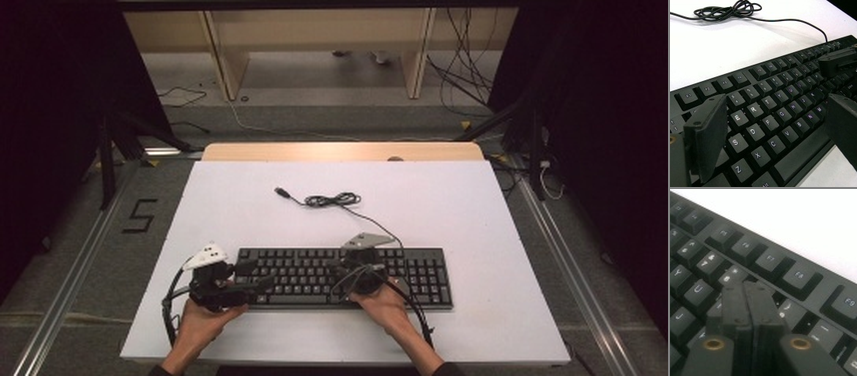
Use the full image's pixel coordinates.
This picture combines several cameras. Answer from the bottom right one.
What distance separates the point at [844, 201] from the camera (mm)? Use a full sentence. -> Relative to the camera, the point at [844, 201] sits at a depth of 205mm.
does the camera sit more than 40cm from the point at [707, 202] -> no
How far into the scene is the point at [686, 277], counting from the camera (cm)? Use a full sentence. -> The point at [686, 277] is at a depth of 14.6cm.
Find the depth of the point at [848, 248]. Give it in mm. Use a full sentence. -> Looking through the camera, the point at [848, 248] is about 179mm away.
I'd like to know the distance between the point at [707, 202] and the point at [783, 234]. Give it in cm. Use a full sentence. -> From the point at [707, 202] to the point at [783, 234] it is 7.7cm.
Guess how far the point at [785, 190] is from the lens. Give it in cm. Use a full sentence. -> The point at [785, 190] has a depth from the camera of 21.8cm.
